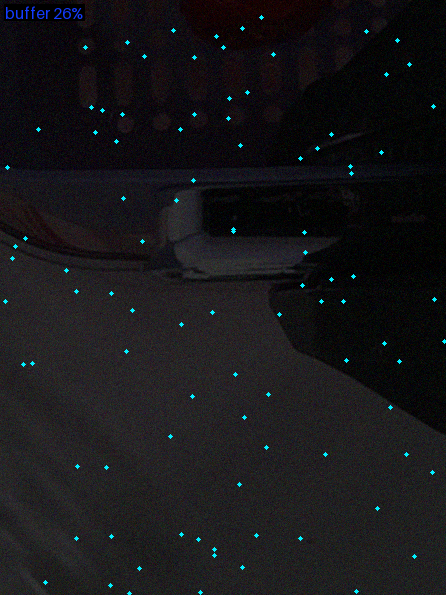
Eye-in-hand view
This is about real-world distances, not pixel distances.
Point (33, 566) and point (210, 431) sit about 6.2 centimeters from each other.
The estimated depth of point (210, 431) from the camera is 19.2 centimeters.
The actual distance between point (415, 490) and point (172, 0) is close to 14.1 centimeters.
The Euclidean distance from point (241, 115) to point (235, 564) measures 12.2 centimeters.
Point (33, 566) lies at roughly 18.9 centimeters from the camera.
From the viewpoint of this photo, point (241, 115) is 14.1 centimeters away.
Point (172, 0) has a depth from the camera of 14.5 centimeters.
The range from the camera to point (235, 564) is 18.8 centimeters.
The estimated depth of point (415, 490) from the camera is 18.9 centimeters.
